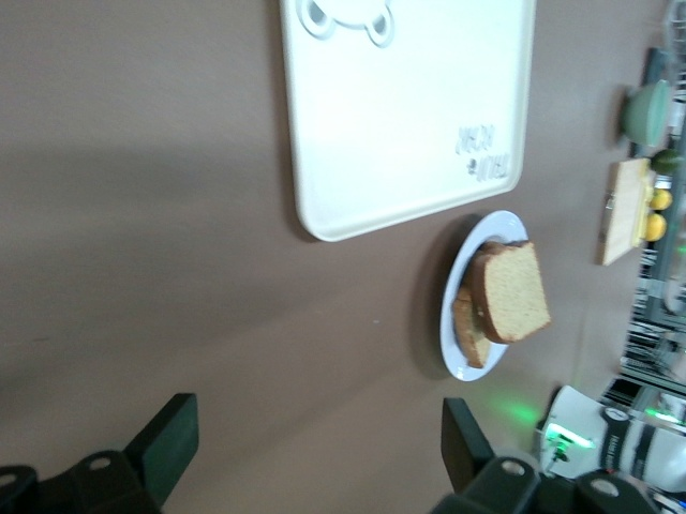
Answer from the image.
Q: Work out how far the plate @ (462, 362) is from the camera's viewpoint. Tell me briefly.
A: I'd say 20.0 inches.
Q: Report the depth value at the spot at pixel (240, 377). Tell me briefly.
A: That's 12.6 inches.
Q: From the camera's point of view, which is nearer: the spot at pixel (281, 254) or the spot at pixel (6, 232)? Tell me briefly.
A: The nearer one is the spot at pixel (6, 232).
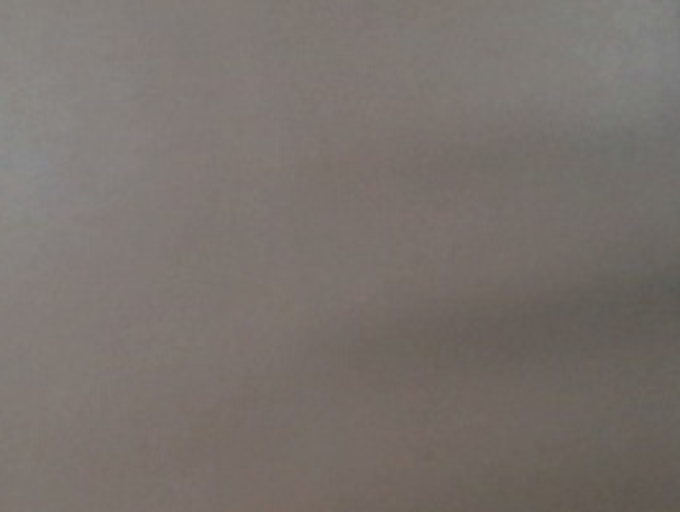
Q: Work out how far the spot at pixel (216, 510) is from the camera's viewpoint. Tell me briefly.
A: I'd say 21.4 inches.
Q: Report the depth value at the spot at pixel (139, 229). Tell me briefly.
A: That's 20.6 inches.
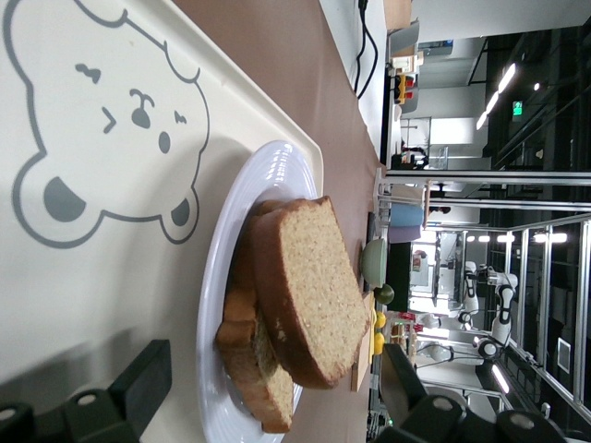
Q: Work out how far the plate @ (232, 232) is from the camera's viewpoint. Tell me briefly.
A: I'd say 7.3 inches.
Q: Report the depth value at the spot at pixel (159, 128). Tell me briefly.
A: That's 6.9 inches.
